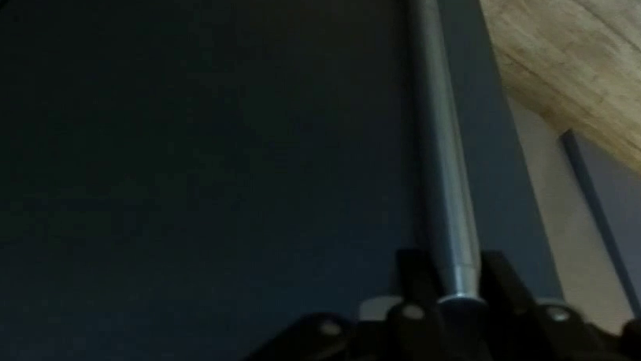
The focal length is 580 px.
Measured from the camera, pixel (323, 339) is 11.3 cm away.
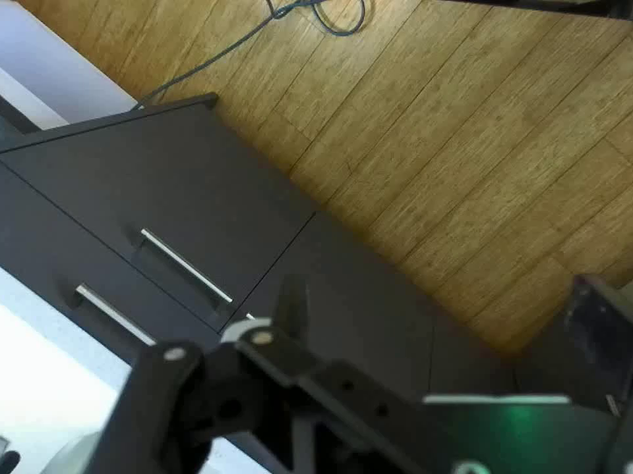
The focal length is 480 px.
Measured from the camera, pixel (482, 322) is 140.6 cm away.
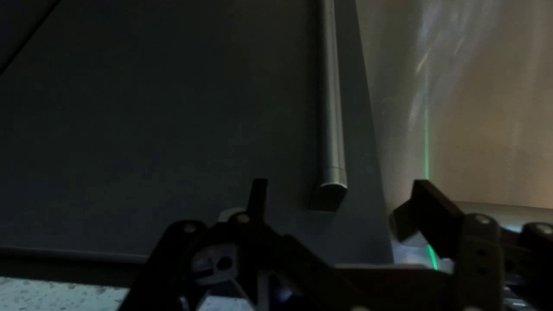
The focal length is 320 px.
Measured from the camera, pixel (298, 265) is 8.7 cm away.
